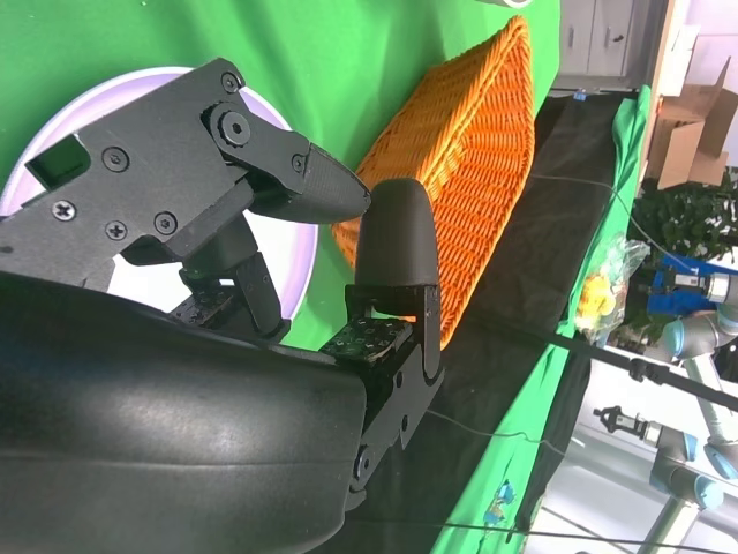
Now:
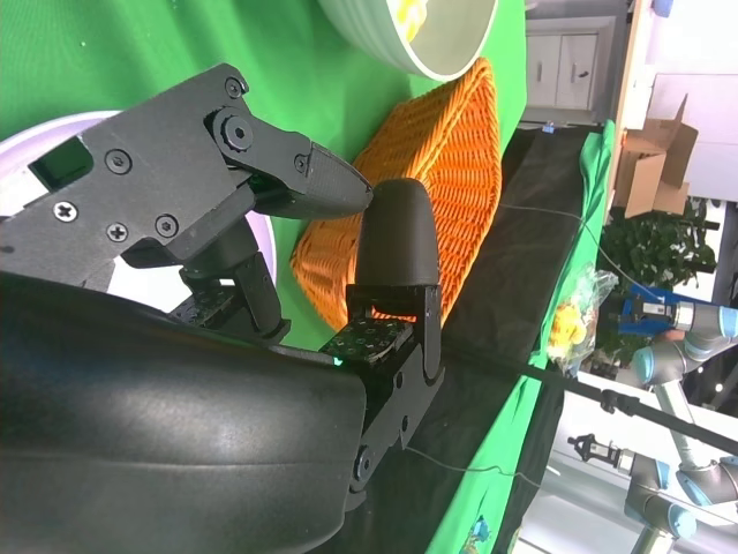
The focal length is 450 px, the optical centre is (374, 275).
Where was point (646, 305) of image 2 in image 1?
[678, 276]
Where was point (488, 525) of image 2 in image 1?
[513, 489]
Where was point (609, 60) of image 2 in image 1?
[646, 22]
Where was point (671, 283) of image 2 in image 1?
[705, 258]
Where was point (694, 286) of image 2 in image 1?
[730, 261]
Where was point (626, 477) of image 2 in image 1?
[652, 449]
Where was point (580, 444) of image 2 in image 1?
[606, 416]
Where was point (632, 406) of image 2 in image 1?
[661, 375]
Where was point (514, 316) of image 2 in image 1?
[542, 286]
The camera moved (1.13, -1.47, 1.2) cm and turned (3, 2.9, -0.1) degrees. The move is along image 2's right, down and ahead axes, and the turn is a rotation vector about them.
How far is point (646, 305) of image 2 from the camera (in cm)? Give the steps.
Match in image 1: (678, 276)
Lens distortion: small
Corrected for the turn = (678, 276) rotated by (-3, -2.9, 0.1) degrees = (646, 300)
Shift in y = 300 − 305 = -5 px, too small to triangulate
Depth by eye ≈ 121.5 cm
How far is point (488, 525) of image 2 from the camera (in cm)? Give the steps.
Match in image 1: (513, 489)
Lens distortion: small
Corrected for the turn = (513, 489) rotated by (-3, -2.9, 0.1) degrees = (491, 516)
Shift in y = 516 − 525 = -9 px, too small to triangulate
Depth by eye ≈ 92.7 cm
